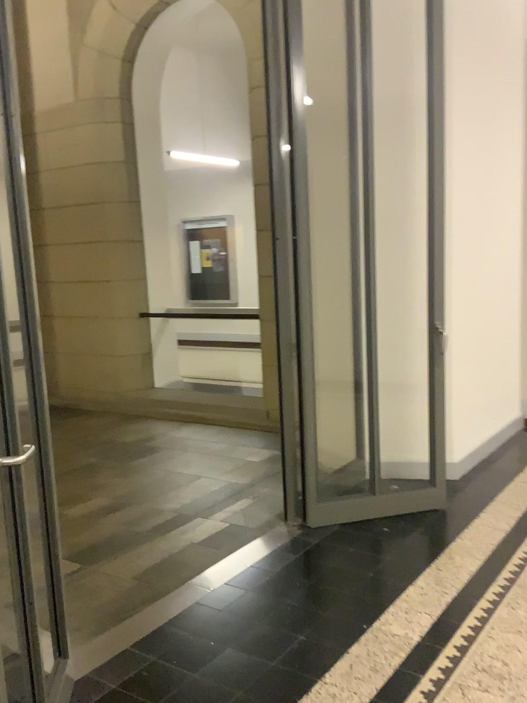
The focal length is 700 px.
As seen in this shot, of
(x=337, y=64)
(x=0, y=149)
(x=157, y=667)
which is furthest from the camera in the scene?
(x=337, y=64)

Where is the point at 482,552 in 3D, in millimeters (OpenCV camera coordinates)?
(1060, 976, 3349)

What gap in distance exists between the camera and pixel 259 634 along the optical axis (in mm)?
2724

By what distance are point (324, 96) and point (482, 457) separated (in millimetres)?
2548

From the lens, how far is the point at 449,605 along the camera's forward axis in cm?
287

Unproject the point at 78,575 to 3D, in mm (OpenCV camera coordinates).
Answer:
(-870, 1058, 3288)

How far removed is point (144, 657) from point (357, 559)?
1180 millimetres

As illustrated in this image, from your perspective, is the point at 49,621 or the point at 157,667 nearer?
the point at 49,621

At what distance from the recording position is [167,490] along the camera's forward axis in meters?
4.46

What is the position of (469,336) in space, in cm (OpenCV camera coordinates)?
(133, -10, 449)

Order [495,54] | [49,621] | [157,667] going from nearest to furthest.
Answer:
[49,621], [157,667], [495,54]

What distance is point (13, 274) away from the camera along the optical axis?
189 centimetres

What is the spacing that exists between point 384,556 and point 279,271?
59.8 inches

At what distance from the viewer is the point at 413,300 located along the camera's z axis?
435cm

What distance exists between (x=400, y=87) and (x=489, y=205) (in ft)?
3.43

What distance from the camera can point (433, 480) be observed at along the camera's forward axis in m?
4.17

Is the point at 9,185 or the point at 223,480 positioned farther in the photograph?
the point at 223,480

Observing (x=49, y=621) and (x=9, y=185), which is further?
(x=49, y=621)

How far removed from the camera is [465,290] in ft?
14.5

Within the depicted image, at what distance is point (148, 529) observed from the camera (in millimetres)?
3832

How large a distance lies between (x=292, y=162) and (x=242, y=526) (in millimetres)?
1948

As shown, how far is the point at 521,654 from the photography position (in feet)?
8.22

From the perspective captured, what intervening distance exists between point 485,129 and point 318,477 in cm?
251
